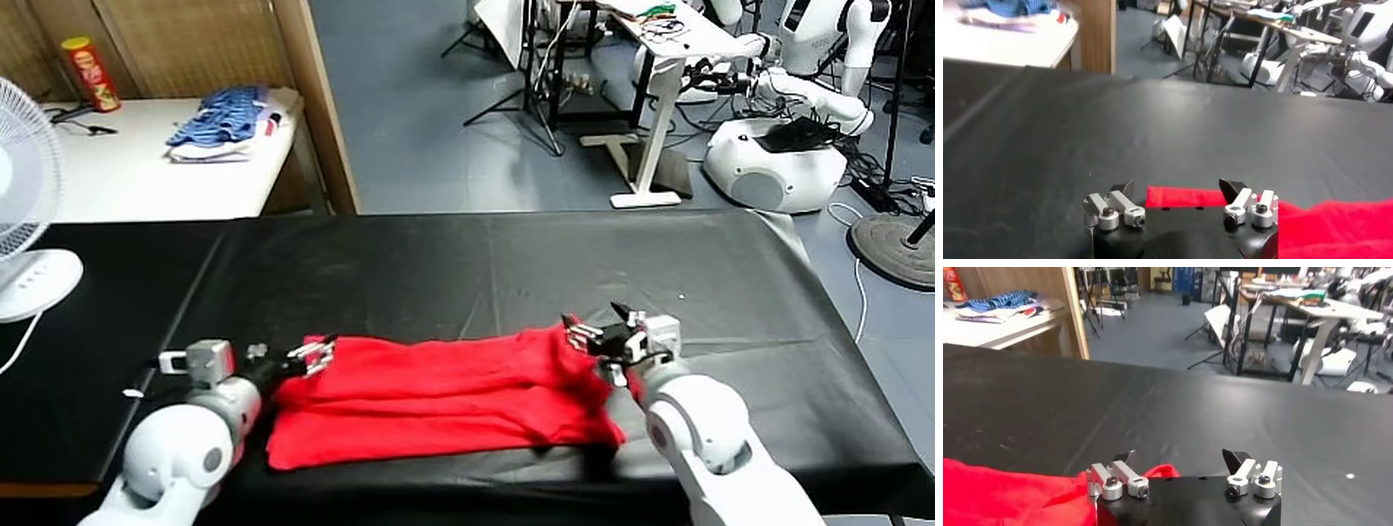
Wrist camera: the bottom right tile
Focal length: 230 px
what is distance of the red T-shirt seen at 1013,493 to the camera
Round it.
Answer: Approximately 24 cm
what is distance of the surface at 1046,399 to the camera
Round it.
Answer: Approximately 42 cm
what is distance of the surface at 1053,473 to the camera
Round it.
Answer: Approximately 28 cm
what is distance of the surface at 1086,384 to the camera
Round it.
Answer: Approximately 47 cm
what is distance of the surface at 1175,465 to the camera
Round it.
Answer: Approximately 30 cm
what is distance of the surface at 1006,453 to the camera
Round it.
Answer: Approximately 31 cm
